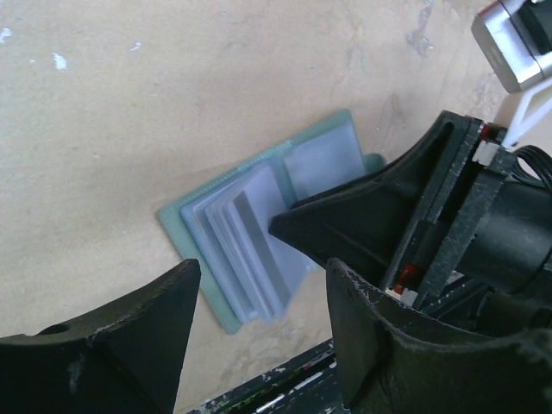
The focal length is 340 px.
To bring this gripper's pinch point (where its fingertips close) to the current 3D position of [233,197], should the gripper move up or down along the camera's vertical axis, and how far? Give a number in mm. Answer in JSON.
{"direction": "up", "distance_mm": 33}

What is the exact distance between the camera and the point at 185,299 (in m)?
0.12

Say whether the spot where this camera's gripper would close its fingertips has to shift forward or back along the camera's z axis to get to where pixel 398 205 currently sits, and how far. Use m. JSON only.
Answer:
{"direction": "forward", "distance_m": 0.027}

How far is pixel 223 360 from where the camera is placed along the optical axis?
243mm

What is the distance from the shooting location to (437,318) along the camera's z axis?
371 mm

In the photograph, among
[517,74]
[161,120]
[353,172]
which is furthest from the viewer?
[353,172]

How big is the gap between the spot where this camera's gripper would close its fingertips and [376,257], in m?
0.07

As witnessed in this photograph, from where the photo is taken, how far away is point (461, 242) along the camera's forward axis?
15.3 cm

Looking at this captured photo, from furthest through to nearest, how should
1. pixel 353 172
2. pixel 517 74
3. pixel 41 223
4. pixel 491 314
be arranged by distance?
pixel 491 314
pixel 353 172
pixel 41 223
pixel 517 74

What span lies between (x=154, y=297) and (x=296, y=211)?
0.12 meters

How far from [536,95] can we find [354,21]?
150 mm

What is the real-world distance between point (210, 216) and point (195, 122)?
0.06 meters

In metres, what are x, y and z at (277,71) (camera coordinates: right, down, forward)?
(-0.002, -0.092, 0.222)

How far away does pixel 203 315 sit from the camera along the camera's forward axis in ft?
0.74

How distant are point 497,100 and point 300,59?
0.27 metres

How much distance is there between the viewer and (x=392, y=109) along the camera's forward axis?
0.28 meters

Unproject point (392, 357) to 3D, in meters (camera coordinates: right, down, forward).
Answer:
(0.022, 0.029, 0.065)

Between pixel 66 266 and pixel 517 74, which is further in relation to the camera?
pixel 66 266

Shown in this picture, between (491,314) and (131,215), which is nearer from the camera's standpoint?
(131,215)

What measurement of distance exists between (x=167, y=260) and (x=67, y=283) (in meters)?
0.05

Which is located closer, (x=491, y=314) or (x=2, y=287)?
(x=2, y=287)

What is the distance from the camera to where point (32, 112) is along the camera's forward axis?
0.16 metres

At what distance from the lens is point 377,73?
26.9cm

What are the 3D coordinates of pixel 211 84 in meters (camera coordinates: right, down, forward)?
(-0.041, -0.075, 0.201)

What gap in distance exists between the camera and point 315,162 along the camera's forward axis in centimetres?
24.2

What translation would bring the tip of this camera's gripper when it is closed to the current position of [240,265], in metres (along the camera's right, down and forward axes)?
(-0.018, 0.011, 0.068)

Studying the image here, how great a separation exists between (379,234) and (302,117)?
0.10 m
